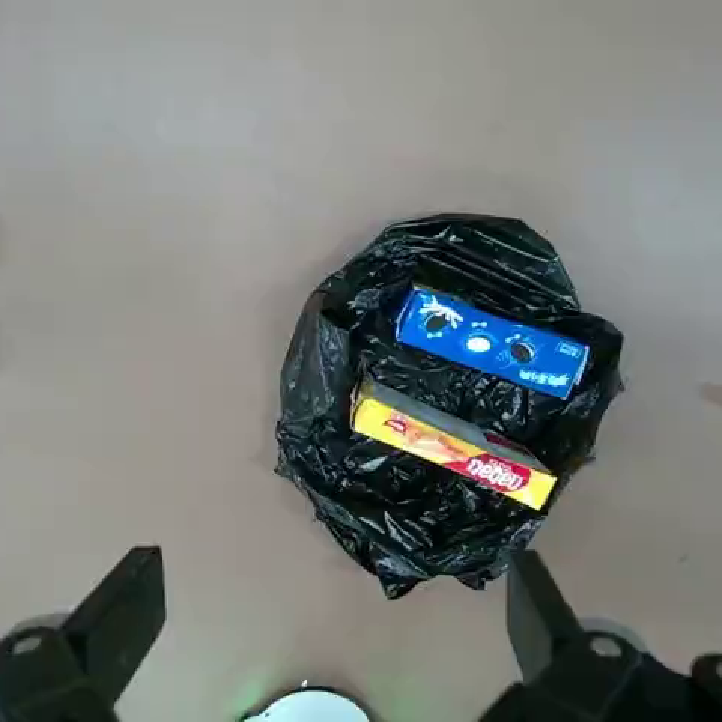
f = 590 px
**Question:** gripper-frame offset to the blue packet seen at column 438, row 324? Roughly is fine. Write numbers in words.
**Answer:** six centimetres right, four centimetres up, thirty-eight centimetres forward

